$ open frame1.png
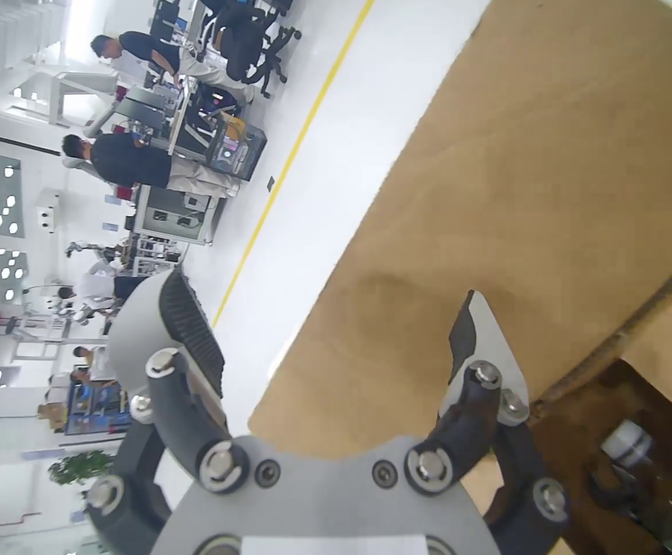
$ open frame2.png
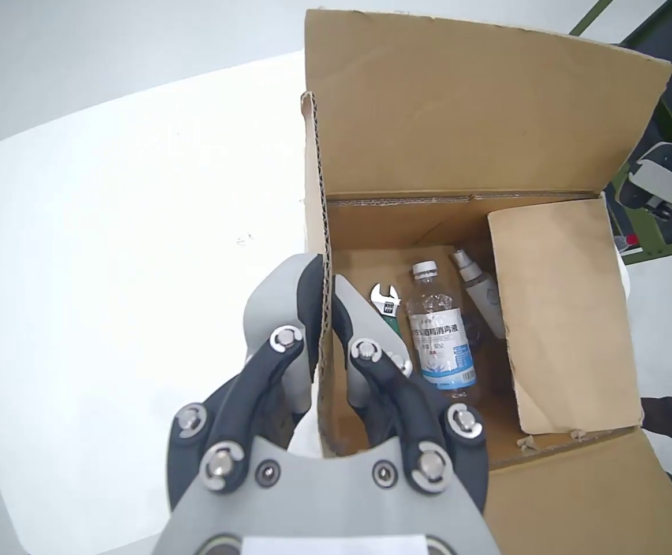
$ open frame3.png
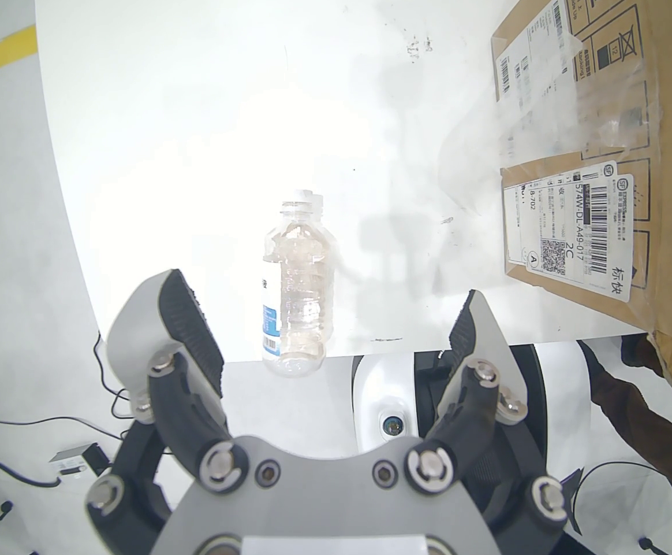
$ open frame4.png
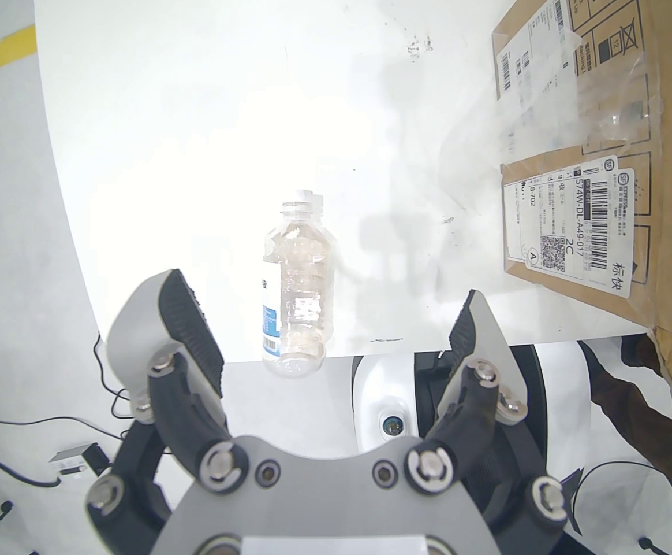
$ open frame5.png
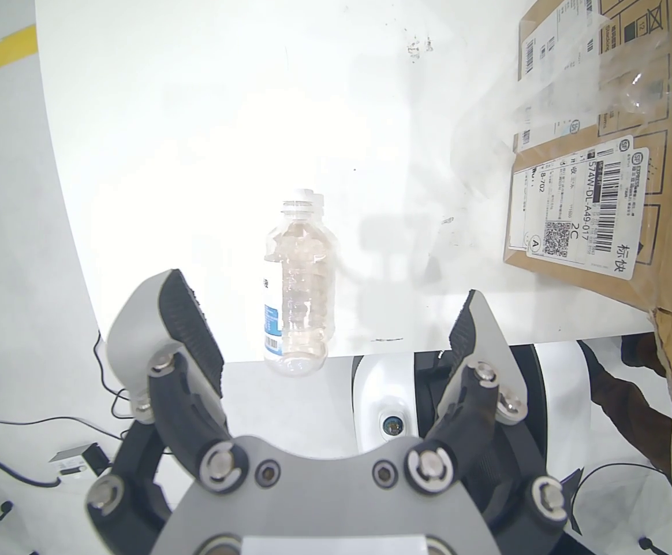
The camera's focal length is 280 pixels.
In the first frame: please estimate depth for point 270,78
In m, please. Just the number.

2.74

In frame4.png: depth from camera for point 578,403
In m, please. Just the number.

0.63

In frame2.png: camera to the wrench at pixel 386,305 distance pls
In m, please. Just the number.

0.33

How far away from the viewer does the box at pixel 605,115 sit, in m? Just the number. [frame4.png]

0.16

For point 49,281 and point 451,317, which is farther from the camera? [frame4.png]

point 49,281

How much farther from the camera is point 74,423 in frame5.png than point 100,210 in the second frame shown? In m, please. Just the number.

0.75

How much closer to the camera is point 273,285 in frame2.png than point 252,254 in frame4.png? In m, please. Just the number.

0.20

